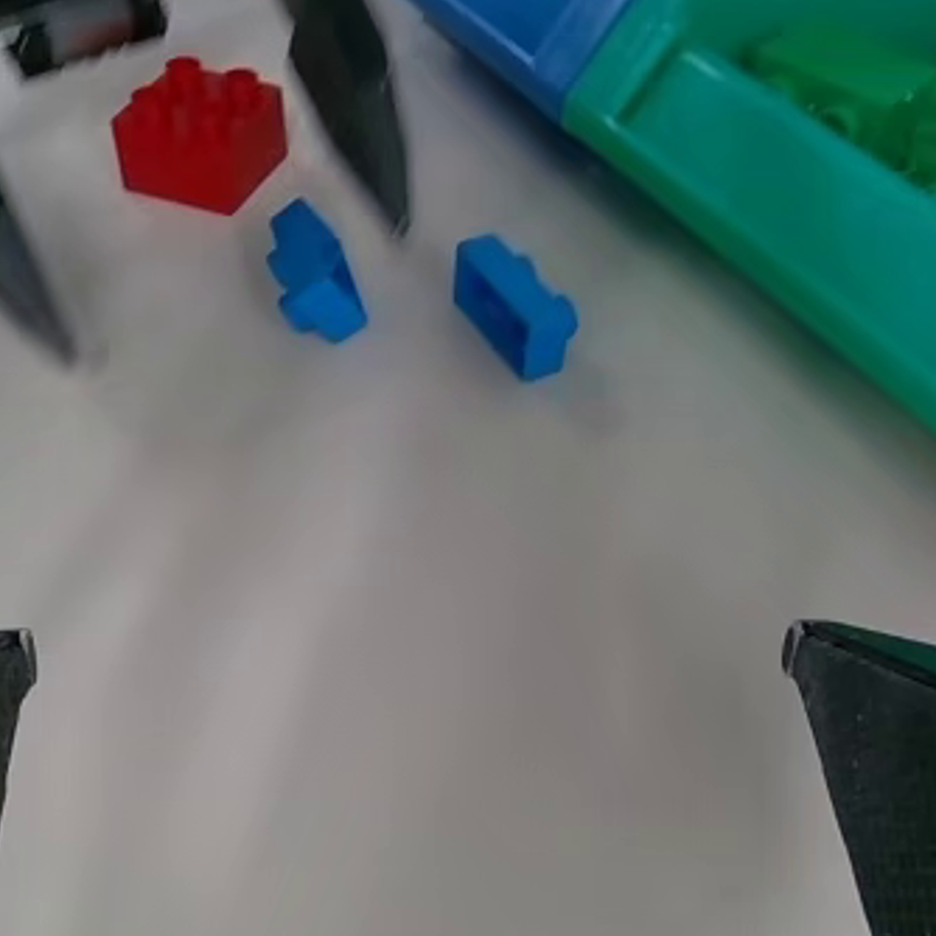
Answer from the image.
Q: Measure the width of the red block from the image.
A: 41 mm
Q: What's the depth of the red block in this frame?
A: 254 mm
